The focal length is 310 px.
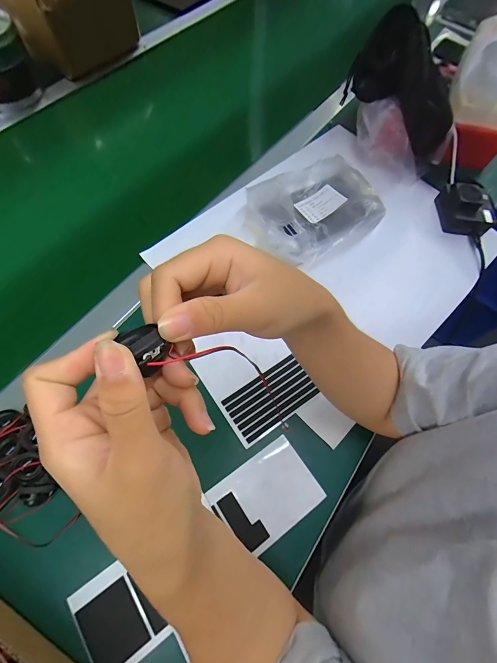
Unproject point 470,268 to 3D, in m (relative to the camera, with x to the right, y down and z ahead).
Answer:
(0.352, -0.100, 0.496)

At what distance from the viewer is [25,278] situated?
1.04 meters

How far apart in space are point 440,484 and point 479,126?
0.57 m

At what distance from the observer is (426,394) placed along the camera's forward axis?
27.5 cm

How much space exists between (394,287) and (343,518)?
0.37m

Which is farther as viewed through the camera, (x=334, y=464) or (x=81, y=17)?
(x=81, y=17)

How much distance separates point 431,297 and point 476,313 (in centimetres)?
69.2

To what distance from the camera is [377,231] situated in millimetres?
539

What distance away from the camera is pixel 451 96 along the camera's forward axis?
0.50m

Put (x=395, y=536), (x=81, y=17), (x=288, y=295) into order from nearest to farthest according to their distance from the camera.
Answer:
1. (x=288, y=295)
2. (x=395, y=536)
3. (x=81, y=17)

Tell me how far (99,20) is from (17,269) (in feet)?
2.36

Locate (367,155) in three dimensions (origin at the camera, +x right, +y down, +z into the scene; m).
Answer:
(0.207, -0.305, 0.544)

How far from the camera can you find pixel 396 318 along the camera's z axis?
1.758ft

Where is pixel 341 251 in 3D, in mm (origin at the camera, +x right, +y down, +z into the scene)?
(141, -122, 474)

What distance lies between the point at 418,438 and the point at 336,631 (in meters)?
0.17

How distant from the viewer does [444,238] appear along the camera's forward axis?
0.52 metres

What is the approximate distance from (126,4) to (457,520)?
3.196 feet

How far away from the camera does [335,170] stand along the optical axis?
50.2 centimetres

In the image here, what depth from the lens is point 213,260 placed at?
0.16 meters

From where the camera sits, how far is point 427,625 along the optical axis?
20.3cm

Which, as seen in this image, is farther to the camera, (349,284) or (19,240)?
(19,240)

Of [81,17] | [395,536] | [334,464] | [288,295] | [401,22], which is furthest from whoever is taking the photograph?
[81,17]
